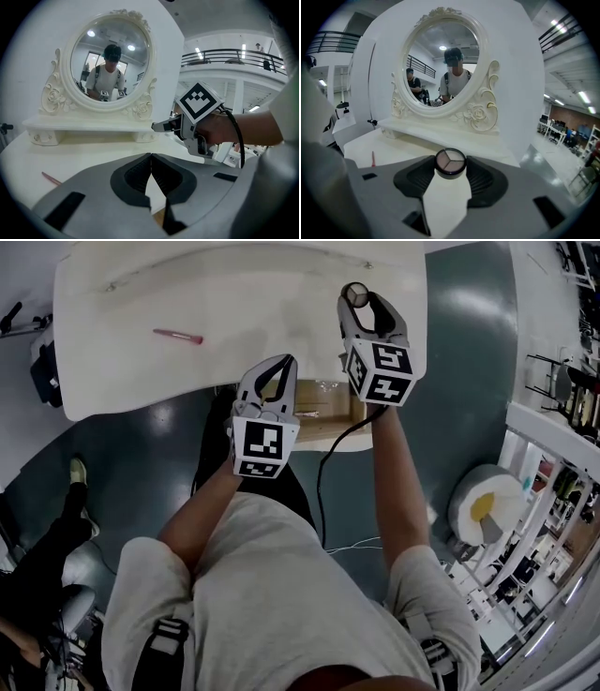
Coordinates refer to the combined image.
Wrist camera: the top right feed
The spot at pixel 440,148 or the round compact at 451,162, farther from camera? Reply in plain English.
In this photo, of the spot at pixel 440,148 and the round compact at 451,162, the more distant one is the spot at pixel 440,148.
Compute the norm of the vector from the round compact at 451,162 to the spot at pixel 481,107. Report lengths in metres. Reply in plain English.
A string stretched from the round compact at 451,162 to the spot at pixel 481,107 would measure 0.249 m.
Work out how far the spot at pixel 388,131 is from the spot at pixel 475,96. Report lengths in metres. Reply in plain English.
The actual distance between the spot at pixel 388,131 and the spot at pixel 475,96 is close to 0.512 m.
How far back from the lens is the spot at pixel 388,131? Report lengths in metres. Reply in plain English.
The distance between the lens and the spot at pixel 388,131 is 0.338 m.
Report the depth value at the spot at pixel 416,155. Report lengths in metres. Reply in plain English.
The distance between the camera and the spot at pixel 416,155 comes out to 0.274 m.
